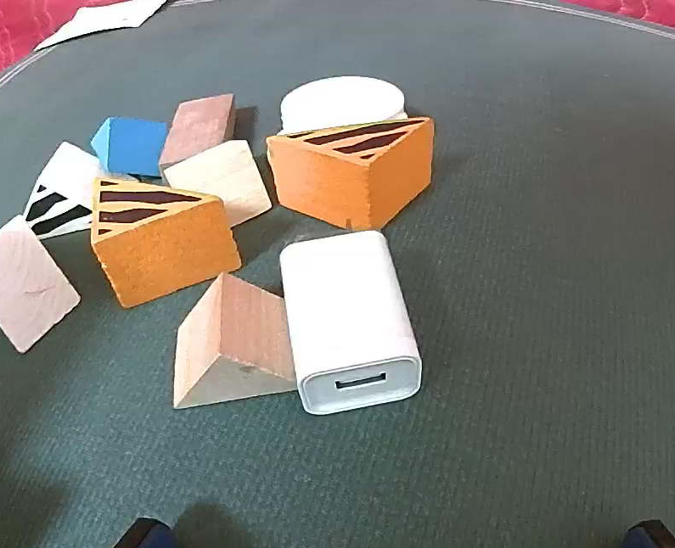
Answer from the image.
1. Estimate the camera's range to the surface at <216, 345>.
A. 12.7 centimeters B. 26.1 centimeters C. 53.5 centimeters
A.
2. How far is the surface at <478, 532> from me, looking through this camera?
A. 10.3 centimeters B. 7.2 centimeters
A.
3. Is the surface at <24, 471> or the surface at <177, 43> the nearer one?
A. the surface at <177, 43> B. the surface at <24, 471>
B.
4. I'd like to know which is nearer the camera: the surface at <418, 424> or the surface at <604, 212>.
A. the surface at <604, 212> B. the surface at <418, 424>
B.
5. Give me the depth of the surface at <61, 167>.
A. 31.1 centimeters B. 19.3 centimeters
B.
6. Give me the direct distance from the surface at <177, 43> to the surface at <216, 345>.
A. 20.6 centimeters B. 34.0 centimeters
B.
